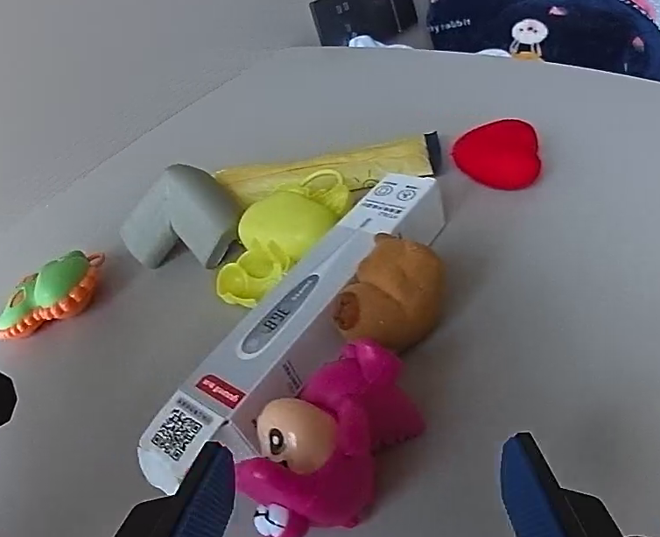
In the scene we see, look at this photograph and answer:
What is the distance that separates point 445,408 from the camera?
17.9cm

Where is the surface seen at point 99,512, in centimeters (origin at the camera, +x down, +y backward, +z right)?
(9.4, -18.2, -9.3)

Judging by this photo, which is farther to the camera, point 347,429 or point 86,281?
point 86,281

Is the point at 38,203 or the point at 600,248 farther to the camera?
the point at 38,203

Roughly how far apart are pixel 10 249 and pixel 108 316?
0.639 ft

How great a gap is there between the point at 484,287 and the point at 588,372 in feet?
0.195

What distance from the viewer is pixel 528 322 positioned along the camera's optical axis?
0.197 m

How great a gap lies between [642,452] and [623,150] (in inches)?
7.34

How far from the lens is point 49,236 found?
38.4 cm

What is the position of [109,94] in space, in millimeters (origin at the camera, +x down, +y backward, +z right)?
(-162, -449, -203)

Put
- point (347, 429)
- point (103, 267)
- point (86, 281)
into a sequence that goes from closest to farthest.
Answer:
point (347, 429), point (86, 281), point (103, 267)

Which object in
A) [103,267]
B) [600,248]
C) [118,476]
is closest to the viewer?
[118,476]

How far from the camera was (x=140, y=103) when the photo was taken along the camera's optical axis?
18.63 inches

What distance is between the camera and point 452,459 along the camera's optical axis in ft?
0.536

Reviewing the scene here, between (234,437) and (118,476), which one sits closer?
(234,437)

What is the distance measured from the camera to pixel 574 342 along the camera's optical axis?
0.184 metres

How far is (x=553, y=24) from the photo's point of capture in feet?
1.679

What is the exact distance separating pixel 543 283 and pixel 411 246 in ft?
0.205

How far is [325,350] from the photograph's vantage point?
20.0 cm

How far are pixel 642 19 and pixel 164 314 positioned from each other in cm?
57.3

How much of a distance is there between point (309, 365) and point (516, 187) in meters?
0.141

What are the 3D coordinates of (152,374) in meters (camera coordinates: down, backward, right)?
(0.047, -0.233, -0.081)

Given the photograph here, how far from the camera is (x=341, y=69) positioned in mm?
465
